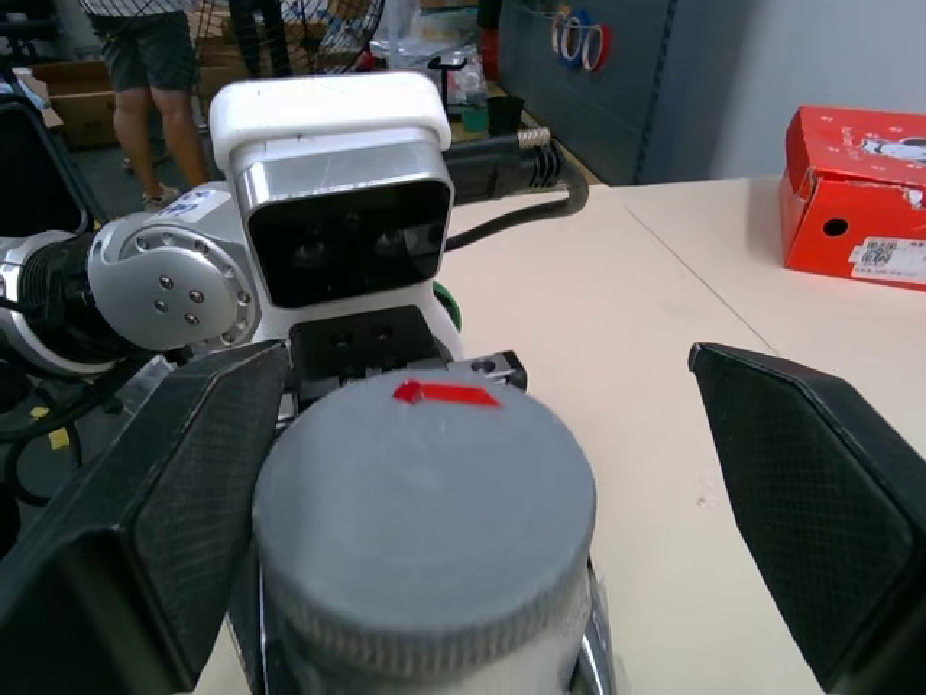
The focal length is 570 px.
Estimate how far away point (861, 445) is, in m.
0.063
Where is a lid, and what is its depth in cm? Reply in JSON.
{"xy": [424, 498], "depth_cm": 7.3}
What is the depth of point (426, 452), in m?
0.080
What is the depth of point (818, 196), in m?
0.454
